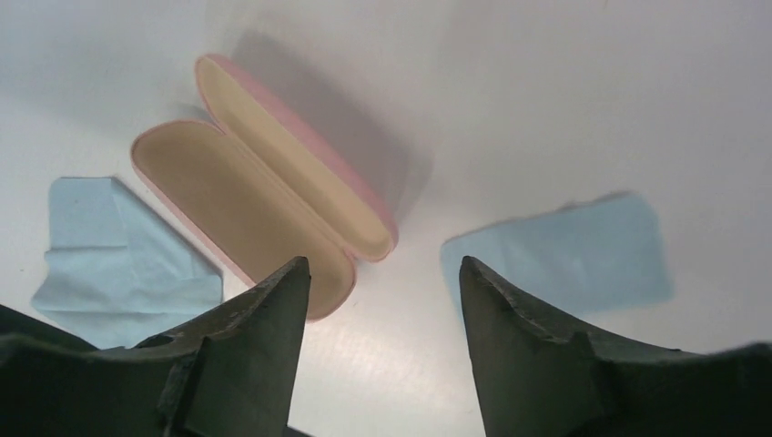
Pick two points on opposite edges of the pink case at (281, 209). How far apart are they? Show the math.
Real span ~ 15.3 cm
Endpoints: (187, 120), (355, 279)
Apparent span = sqrt((355 - 187)**2 + (279 - 120)**2) = 231 px
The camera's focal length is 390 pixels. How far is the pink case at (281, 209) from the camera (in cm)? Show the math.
Distance = focal length * real span / apparent span = 390 * 15.3 / 231 = 25.8 cm
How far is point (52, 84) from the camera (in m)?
0.281
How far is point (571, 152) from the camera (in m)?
0.246
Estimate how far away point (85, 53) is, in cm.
27.7
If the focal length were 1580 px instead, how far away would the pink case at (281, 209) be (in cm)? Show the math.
Distance = focal length * real span / apparent span = 1580 * 15.3 / 231 = 104.6 cm
